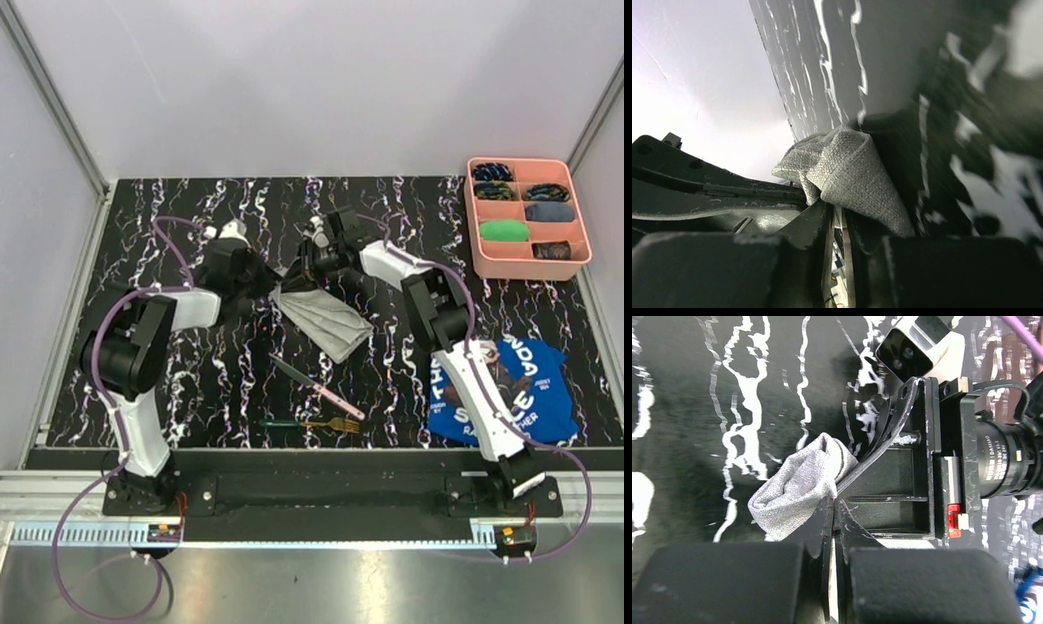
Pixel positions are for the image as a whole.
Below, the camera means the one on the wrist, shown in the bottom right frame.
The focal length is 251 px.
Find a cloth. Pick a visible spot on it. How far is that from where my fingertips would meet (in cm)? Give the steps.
Where the fingertips would meet: pixel (835, 504), depth ~ 14.9 cm
Cloth: pixel (792, 492), depth ~ 14.5 cm
Ahead = object depth - fingertip depth = 14.5 - 14.9 = -0.4 cm
Right of the fingertips ~ -2.4 cm
Down from the fingertips ~ -0.7 cm
Distance = sqrt(ahead**2 + right**2 + down**2) = sqrt((-0.4)**2 + (-2.4)**2 + (-0.7)**2) = 2.5 cm
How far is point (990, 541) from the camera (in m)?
0.354
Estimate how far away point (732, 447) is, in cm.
14.7
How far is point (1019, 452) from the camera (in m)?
0.166
